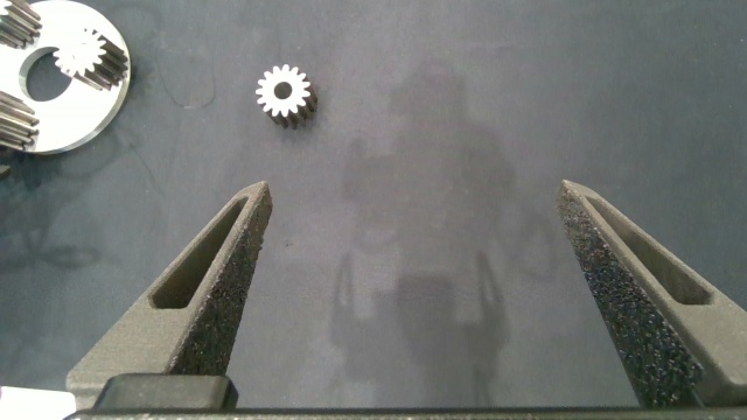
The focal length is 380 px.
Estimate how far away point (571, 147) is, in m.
0.293
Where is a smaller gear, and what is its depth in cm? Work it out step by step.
Position in the image: (286, 93)
Opposite edges: (265, 73), (310, 118)
Span in pixels = sqrt((310 - 265)**2 + (118 - 73)**2) = 64 px
Physical span ~ 4.8 cm
Distance from the camera = focal length * physical span / span in pixels = 380 * 4.8 / 64 = 28.5 cm
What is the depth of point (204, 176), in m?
0.308
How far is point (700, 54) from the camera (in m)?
0.298
